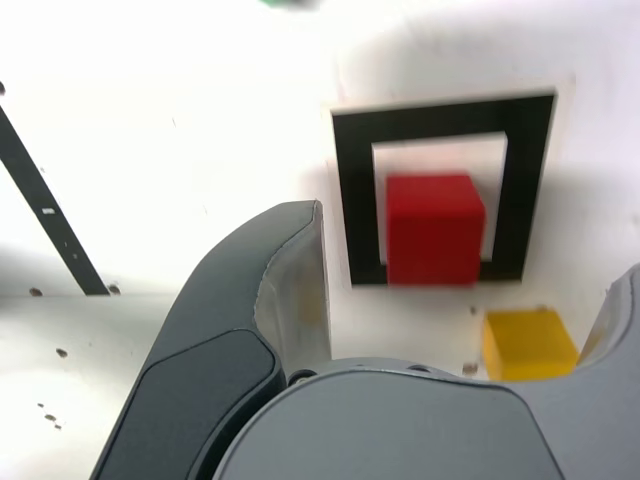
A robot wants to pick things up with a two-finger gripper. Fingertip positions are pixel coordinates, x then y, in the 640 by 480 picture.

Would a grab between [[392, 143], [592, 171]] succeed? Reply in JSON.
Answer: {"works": false, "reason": "slips"}

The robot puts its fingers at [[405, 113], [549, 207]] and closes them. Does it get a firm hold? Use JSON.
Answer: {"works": false, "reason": "slips"}

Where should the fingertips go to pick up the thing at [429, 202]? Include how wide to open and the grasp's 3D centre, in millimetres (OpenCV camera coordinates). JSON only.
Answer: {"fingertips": [[363, 219], [492, 215]], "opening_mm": 63, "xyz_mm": [55, -12, 196]}

